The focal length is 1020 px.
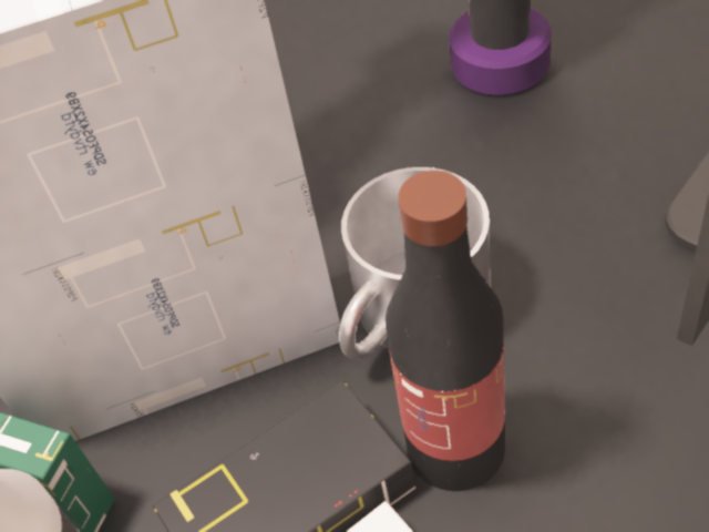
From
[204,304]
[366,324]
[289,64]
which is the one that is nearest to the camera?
[204,304]

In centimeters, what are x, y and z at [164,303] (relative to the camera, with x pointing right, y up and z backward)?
(-11.1, -2.2, -59.5)

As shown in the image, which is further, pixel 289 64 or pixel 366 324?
pixel 289 64

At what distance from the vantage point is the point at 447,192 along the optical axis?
0.45 meters

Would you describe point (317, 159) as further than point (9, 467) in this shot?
Yes

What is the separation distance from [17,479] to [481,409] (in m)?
0.24

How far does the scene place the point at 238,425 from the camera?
656 millimetres

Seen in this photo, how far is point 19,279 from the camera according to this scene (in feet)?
1.78

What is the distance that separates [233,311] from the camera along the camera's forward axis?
62.3 centimetres

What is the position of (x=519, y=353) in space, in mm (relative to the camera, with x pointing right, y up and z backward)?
(107, -56, -664)

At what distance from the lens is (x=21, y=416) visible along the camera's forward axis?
62.5 centimetres

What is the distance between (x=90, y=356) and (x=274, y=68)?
219mm

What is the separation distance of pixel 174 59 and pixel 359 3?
1.518ft

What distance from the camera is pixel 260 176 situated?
1.798 feet

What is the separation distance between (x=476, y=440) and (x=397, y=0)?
47.4cm

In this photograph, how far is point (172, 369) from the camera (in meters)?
0.64

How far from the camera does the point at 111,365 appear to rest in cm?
62.0

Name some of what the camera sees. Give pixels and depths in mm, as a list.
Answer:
- bottle (445, 341): 494 mm
